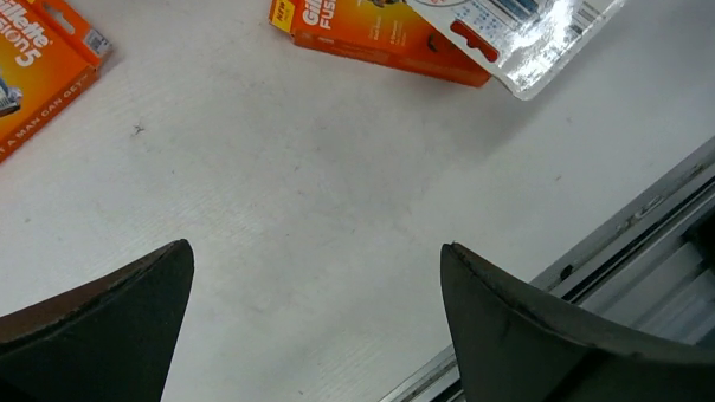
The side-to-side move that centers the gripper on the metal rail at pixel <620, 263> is 0.26 m to the right.
